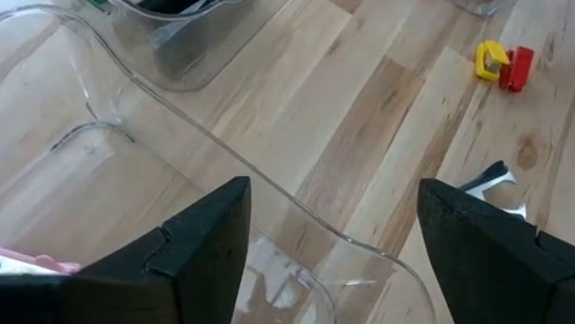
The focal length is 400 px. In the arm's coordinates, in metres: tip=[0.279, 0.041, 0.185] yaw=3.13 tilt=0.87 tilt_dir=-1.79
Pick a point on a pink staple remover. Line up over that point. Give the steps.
Pink staple remover: at (4, 261)
Where the gripper would land: (253, 292)
Gap right in the picture ~ -0.151 m
Gap up in the picture ~ 0.011 m
Picture right, in the arm's axes = (cos(yaw), sin(yaw)) = (cos(3.13), sin(3.13)) = (-1.000, 0.012)
Picture up, in the arm's axes = (-sin(yaw), cos(yaw)) = (-0.012, -1.000)
Move = gap right * picture right + gap up * picture up = -0.151 * (-1.000, 0.012) + 0.011 * (-0.012, -1.000) = (0.151, -0.013) m
Target = tip + move = (0.279, 0.041) + (0.151, -0.013) = (0.430, 0.028) m
Length of the move = sqrt(0.151**2 + (-0.013)**2) = 0.152 m
Lined up before moving (within 0.02 m)? 0.152 >= 0.02, so no
